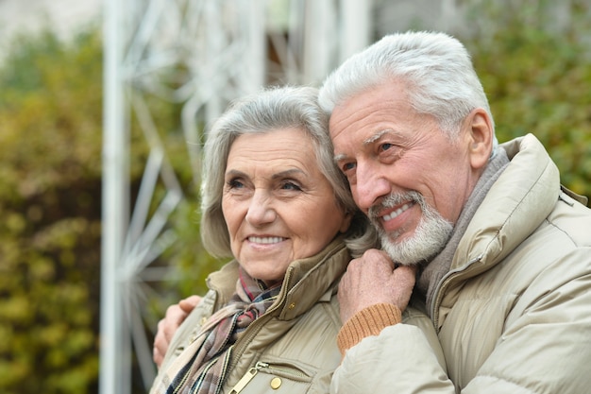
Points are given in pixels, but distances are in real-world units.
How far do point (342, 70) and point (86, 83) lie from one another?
7438 millimetres

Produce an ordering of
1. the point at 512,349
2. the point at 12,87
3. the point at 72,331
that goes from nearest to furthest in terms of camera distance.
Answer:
the point at 512,349 < the point at 72,331 < the point at 12,87

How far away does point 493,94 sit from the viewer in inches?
223

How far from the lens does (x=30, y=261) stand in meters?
6.90

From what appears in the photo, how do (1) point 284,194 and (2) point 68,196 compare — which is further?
(2) point 68,196

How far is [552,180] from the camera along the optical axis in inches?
72.3

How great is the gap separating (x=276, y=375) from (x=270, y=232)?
0.43m

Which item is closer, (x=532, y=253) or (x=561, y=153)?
(x=532, y=253)

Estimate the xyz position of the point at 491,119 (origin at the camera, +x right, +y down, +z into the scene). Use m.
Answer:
(0.56, -0.22, 2.00)

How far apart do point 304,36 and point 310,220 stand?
6.10 m

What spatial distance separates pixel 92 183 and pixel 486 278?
6402 mm

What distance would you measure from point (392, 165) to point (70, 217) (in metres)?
6.08

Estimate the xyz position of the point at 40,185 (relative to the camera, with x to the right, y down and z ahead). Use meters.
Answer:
(-2.58, -0.11, 7.13)

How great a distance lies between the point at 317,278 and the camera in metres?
2.09

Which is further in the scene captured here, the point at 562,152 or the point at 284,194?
the point at 562,152

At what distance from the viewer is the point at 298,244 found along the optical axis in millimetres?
2150

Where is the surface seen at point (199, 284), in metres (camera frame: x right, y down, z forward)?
(-0.64, 0.58, 4.69)

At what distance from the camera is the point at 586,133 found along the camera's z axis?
373 centimetres

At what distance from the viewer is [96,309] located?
24.1ft

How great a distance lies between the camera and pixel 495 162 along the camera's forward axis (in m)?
1.97

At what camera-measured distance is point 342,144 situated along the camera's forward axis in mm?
2041

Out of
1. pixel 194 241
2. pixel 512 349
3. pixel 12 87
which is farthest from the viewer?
pixel 12 87

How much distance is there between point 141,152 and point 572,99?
4443mm
